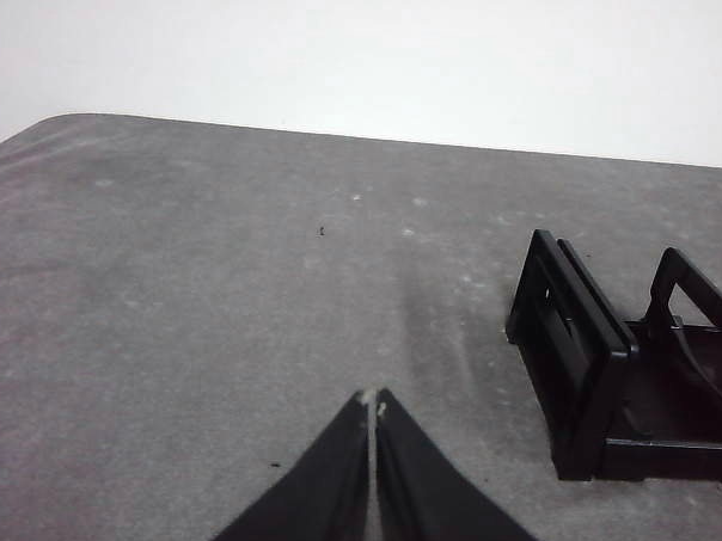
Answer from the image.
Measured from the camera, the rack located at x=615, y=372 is 228 millimeters away.
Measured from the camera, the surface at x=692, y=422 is 295 millimeters away.
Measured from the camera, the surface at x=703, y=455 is 258 millimeters away.
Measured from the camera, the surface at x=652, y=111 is 673 millimeters away.
